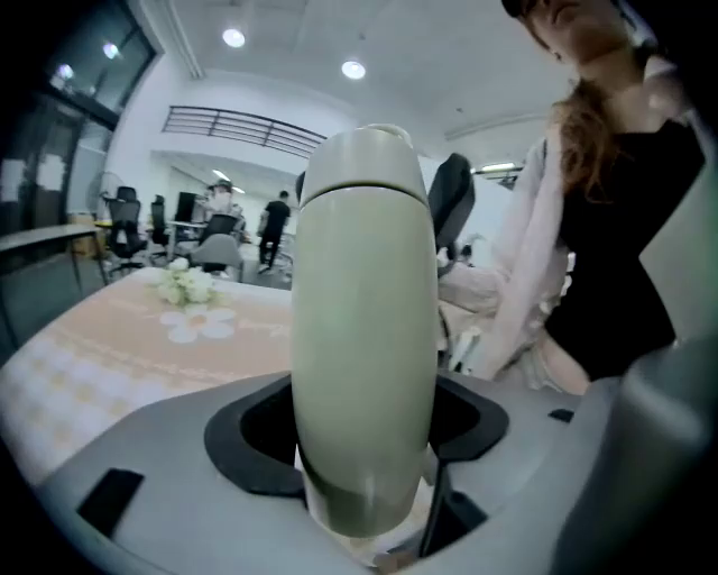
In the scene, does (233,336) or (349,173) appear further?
(233,336)

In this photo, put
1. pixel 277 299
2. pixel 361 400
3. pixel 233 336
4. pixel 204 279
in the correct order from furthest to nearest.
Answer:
pixel 277 299 → pixel 204 279 → pixel 233 336 → pixel 361 400

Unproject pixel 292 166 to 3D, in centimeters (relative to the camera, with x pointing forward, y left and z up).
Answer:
(350.1, 166.1, 297.3)

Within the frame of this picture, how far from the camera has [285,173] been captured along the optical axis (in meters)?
3.502

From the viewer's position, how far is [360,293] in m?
0.067

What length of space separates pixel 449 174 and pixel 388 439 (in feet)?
0.461

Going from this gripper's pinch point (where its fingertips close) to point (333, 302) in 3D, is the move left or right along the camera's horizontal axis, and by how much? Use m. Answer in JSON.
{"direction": "left", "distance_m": 0.019}

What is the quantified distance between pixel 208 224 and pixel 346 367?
7.832 feet

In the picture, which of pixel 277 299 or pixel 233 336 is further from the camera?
pixel 277 299

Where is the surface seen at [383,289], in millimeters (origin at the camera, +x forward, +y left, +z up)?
(68, -9, -1)

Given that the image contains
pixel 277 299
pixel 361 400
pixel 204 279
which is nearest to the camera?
pixel 361 400

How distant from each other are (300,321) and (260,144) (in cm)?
506.2

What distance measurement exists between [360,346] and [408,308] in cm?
2.6

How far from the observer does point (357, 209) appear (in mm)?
71

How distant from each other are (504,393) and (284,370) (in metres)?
0.325

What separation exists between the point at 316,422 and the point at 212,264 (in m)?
1.937

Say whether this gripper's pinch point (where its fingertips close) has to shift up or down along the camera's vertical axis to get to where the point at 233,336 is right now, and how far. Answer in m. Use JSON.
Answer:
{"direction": "down", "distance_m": 0.054}

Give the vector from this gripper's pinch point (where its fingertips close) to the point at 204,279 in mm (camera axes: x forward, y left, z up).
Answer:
(268, 443, 76)

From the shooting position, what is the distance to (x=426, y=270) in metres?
0.078

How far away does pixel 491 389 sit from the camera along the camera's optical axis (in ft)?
0.202

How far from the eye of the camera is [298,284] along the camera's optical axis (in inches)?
3.17

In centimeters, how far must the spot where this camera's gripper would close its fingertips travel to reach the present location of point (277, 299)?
53.2

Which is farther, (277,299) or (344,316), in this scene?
(277,299)

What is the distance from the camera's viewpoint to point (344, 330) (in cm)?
6.6

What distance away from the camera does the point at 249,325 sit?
0.368 m

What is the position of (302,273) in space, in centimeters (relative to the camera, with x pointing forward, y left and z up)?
(7.9, 2.8, 0.7)

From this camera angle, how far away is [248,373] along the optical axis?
0.243 m
